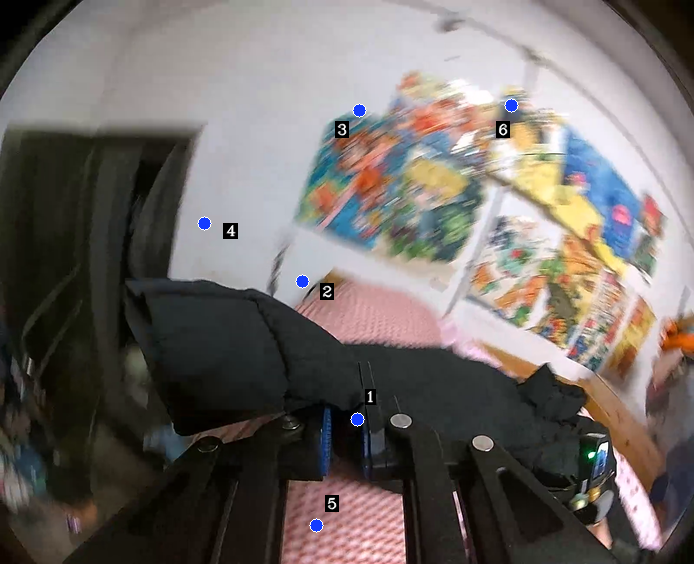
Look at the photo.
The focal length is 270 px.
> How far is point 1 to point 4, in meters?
Straight line: 0.939 m.
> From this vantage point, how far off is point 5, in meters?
Point 5 sits about 0.131 m away.
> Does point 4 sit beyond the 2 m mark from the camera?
No.
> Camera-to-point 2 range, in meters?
About 0.821 m from the camera.
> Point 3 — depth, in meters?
Looks like 0.631 m.
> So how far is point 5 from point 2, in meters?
~0.729 m
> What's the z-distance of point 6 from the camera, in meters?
Roughly 0.530 m.
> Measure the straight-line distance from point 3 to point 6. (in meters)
About 0.484 m apart.
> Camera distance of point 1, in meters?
0.084 m or so.
